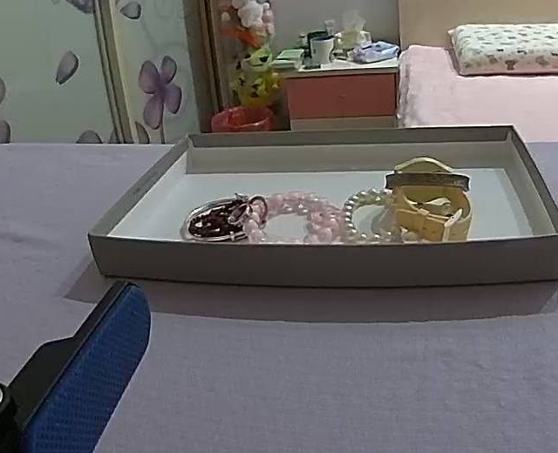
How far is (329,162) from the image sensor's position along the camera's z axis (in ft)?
1.679

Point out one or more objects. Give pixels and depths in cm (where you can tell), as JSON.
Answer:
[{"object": "white pearl strand", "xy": [370, 216]}, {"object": "dark red bead bracelet", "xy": [221, 220]}, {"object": "yellow watch", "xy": [435, 207], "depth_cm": 37.5}]

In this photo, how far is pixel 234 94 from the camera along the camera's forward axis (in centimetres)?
231.8

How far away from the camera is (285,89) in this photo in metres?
2.211

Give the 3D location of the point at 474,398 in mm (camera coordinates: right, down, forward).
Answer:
(93, 89, 247)

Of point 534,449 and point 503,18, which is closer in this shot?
point 534,449

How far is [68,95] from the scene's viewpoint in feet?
4.795

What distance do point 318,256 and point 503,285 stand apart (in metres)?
0.119

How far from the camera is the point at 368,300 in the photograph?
0.330 metres

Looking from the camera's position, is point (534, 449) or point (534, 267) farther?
point (534, 267)

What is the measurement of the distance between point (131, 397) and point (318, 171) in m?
0.298

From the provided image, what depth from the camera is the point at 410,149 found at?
1.618ft

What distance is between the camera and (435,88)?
166.9 cm

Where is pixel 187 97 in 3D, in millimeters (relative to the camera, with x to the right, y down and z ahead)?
(-398, -537, 2224)

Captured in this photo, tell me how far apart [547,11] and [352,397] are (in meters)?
2.198

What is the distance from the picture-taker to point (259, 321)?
328mm

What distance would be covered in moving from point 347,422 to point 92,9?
1.615 metres

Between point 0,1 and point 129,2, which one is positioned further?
point 129,2
